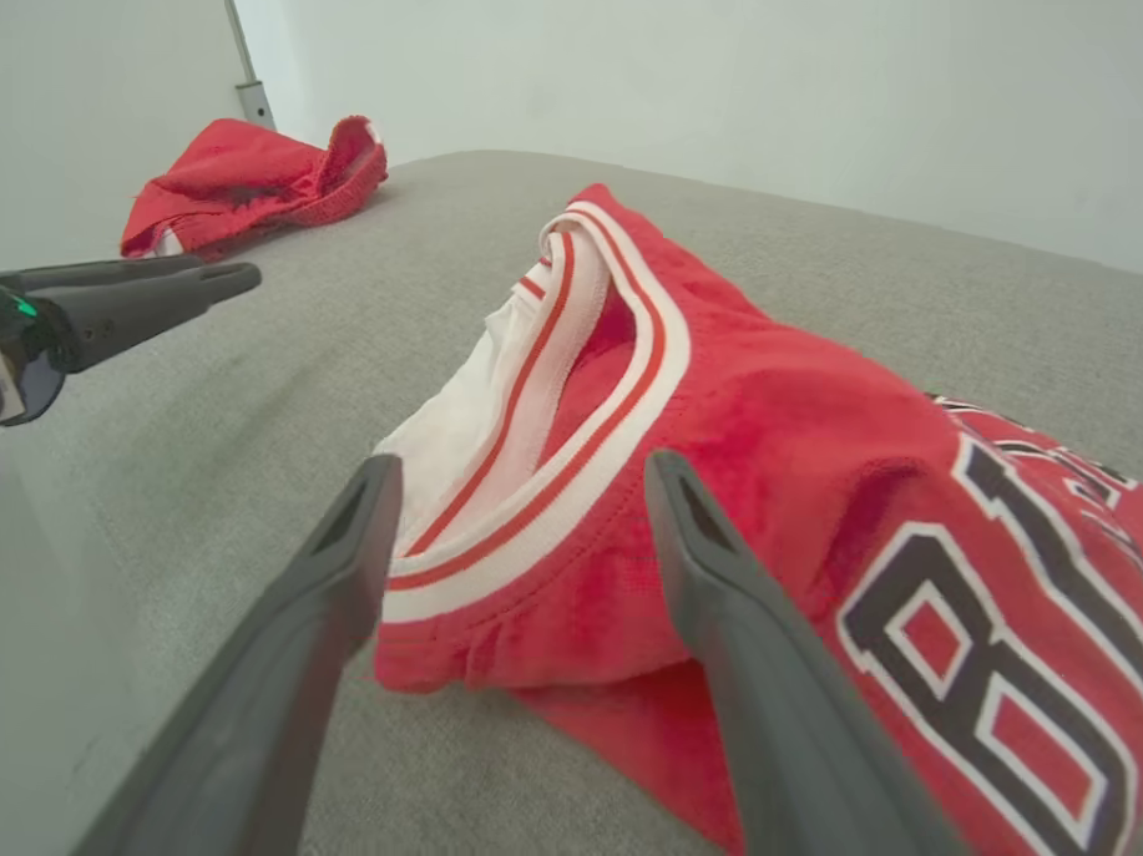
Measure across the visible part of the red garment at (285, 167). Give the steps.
True size ≈ 17.7 cm
Edge pixels: (129, 217), (376, 139)
Size in pixels = √((376 - 129)² + (217 - 139)²) = 259 px
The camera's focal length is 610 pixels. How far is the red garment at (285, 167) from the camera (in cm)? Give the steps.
Depth = focal length × true size / size in pixels = 610 × 17.7 / 259 = 41.7 cm
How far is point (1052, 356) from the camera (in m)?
0.235
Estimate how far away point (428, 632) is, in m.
0.154
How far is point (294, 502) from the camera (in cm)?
23.1
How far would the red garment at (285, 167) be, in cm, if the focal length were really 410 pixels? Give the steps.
Depth = focal length × true size / size in pixels = 410 × 17.7 / 259 = 28.0 cm
